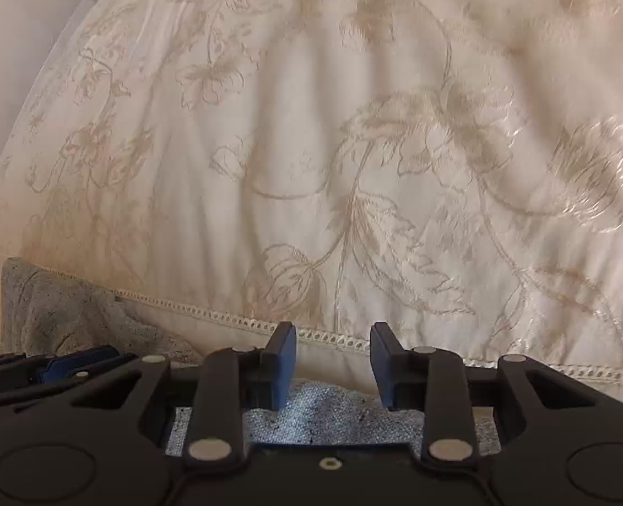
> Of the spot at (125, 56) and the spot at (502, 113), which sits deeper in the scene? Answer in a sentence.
The spot at (125, 56) is farther.
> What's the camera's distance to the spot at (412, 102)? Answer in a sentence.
The spot at (412, 102) sits about 7.6 inches away.
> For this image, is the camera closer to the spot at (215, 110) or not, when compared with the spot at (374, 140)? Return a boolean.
false
